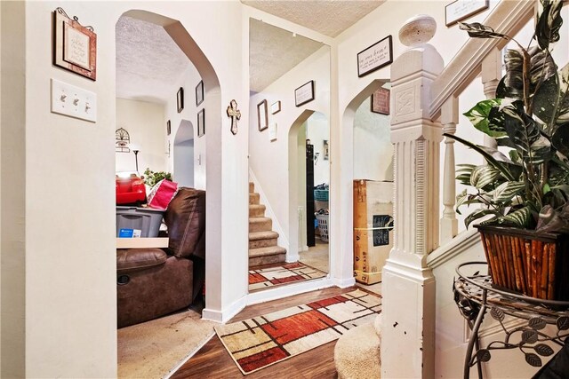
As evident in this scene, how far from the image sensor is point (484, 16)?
1.75 metres

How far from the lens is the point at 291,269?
3.05 metres

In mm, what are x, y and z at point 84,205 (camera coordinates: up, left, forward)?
(-66, 829, 1084)

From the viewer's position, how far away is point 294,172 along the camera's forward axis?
332 centimetres

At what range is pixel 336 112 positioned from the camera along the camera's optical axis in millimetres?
2879

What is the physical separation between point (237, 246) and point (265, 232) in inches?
44.3

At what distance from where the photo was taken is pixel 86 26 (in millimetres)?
1097

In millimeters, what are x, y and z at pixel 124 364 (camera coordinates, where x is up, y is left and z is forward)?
(-1012, 922, 1508)

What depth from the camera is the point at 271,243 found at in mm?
3225

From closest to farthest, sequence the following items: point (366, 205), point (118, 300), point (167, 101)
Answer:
point (118, 300) → point (366, 205) → point (167, 101)

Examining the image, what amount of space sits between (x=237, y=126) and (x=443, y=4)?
5.96ft

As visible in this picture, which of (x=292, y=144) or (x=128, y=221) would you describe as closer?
(x=128, y=221)

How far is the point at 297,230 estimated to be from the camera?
130 inches

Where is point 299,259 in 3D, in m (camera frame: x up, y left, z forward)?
(-0.89, -0.19, 3.32)

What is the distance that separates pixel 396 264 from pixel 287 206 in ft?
7.63

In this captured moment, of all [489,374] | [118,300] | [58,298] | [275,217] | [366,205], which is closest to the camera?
[489,374]

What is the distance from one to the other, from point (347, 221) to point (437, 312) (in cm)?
194

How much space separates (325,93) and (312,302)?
2.19m

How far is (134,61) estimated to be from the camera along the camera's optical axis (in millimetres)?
3797

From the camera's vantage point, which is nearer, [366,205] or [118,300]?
[118,300]

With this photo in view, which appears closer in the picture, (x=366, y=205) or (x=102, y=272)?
(x=102, y=272)

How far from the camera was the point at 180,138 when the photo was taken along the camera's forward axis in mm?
5039

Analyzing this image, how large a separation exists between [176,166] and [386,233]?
407 centimetres
